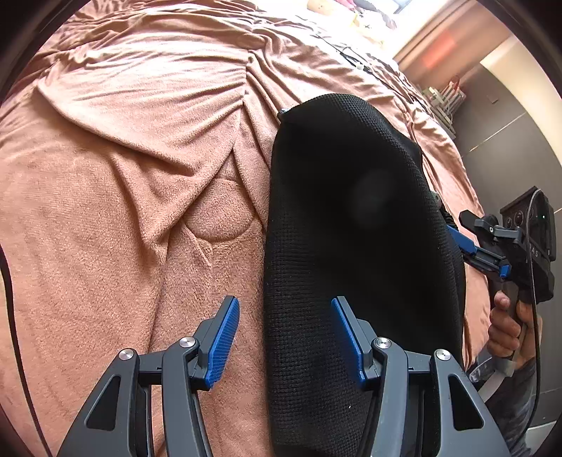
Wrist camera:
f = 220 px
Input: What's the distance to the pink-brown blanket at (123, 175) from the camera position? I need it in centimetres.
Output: 12.1 centimetres.
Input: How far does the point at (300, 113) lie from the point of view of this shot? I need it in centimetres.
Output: 14.4 centimetres.
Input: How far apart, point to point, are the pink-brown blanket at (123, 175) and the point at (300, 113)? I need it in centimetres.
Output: 14.2 centimetres.
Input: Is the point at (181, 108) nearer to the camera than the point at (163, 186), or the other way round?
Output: The point at (163, 186).
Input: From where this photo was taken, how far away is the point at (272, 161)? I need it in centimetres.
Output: 16.9 centimetres.
